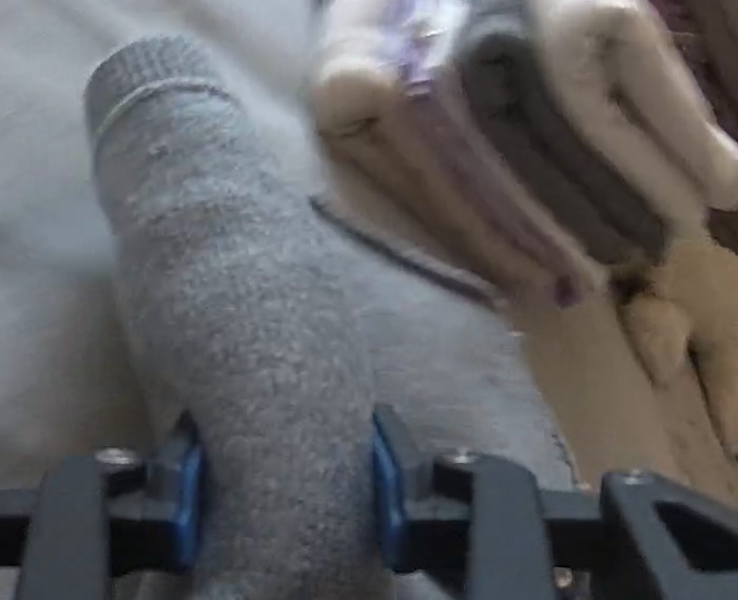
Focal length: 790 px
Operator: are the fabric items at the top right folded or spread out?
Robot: They're folded and sitting side by side.
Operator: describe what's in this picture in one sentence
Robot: A gripper with blue-lined jaws is around a grey knitted item on a pale cloth surface, with folded beige, purple and dark grey fabrics and something tan and fuzzy off to the right.
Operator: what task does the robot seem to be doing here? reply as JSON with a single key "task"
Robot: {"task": "picking up or placing a rolled grey knit item with the gripper"}
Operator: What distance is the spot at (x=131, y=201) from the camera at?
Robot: Measured from the camera, the spot at (x=131, y=201) is 6.6 inches away.
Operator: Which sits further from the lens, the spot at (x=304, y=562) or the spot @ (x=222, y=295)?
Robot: Of the spot @ (x=222, y=295) and the spot at (x=304, y=562), the more distant from the viewpoint is the spot @ (x=222, y=295).
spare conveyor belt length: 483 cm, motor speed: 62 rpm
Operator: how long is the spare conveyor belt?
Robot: The spare conveyor belt is 483 cm long.
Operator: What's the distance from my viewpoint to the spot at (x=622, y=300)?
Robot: In this image, the depth of the spot at (x=622, y=300) is roughly 25.1 inches.
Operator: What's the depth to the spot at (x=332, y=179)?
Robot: The spot at (x=332, y=179) has a depth from the camera of 14.5 inches.
